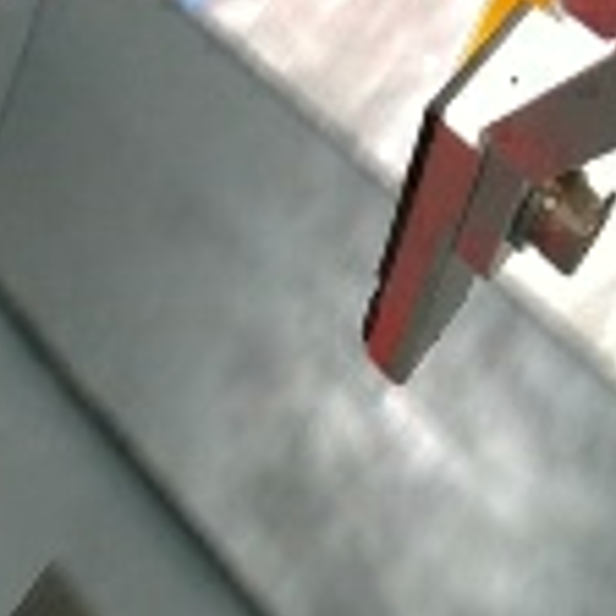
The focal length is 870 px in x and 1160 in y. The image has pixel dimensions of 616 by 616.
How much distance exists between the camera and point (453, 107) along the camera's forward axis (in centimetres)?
11.0

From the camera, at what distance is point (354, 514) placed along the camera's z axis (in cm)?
46.8

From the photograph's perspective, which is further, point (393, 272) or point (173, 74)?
point (173, 74)

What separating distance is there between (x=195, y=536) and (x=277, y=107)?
215 mm

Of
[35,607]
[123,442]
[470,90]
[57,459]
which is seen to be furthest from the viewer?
[123,442]

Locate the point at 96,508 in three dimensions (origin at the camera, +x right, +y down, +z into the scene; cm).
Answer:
(-11.0, 7.9, 44.2)

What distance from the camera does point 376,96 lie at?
0.644 metres

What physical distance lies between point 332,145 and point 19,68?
8.63 inches

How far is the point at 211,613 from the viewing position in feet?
1.440

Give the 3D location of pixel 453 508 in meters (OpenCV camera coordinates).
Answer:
(0.074, 0.078, 0.472)

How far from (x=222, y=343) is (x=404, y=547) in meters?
0.130

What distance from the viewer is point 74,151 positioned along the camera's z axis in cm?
54.6

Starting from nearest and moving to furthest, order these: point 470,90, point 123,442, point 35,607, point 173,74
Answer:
point 470,90 < point 35,607 < point 123,442 < point 173,74

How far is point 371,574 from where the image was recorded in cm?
45.7

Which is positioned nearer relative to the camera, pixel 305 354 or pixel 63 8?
pixel 305 354

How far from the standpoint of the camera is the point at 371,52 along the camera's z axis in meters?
0.638

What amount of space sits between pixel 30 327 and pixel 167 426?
10.2 cm

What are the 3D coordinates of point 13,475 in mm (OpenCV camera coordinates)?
(-149, 65, 423)

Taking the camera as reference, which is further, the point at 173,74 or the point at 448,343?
the point at 173,74

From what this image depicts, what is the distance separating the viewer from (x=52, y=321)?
0.504 meters

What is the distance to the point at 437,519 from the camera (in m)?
0.470

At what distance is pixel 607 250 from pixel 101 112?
0.333 meters

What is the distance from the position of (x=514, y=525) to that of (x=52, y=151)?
0.323m
